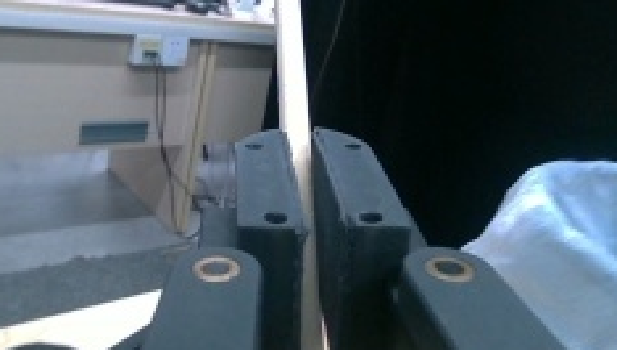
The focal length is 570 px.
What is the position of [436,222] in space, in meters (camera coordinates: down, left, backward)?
(0.130, -0.348, -1.652)

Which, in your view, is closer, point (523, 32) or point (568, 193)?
point (568, 193)

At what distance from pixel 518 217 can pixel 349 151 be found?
181 millimetres

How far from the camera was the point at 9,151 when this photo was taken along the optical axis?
4.815ft

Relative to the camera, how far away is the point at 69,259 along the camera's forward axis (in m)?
1.67

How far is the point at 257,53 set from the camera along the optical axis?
1.86m

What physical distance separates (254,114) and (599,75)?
3.468ft

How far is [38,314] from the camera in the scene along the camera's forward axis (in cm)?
140.9

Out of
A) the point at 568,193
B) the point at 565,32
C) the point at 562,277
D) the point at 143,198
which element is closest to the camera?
the point at 562,277

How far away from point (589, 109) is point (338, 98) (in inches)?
25.40

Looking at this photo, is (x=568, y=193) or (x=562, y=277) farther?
(x=568, y=193)

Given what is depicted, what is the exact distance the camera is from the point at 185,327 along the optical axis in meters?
0.06

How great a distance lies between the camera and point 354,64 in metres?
1.66

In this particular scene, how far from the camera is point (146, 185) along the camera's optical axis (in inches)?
81.85

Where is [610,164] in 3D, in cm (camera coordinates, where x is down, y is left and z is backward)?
(-0.7, -17.0, -34.7)

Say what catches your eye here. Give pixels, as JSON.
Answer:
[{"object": "stick", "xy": [291, 69]}]

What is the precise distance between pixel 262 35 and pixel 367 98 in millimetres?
412

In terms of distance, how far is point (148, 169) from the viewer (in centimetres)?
203.8
